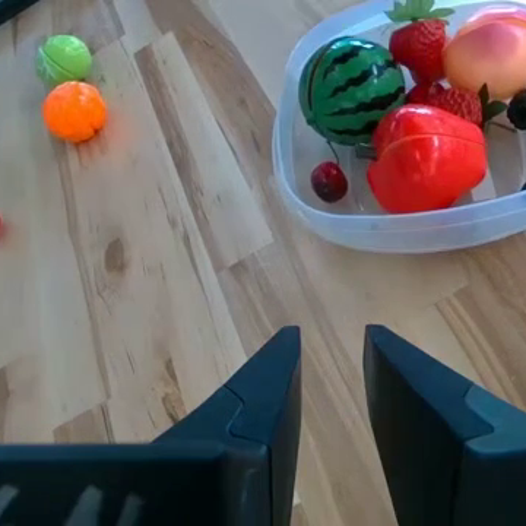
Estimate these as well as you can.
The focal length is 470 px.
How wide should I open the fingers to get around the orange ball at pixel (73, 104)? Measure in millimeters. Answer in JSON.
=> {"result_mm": 53}
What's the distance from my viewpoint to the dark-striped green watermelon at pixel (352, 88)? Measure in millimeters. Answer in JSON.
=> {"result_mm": 276}
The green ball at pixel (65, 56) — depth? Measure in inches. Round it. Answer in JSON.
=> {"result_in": 18}
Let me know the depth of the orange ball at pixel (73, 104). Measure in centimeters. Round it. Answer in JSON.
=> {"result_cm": 41}
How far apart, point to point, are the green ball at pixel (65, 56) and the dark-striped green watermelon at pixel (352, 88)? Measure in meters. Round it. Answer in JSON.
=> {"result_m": 0.33}
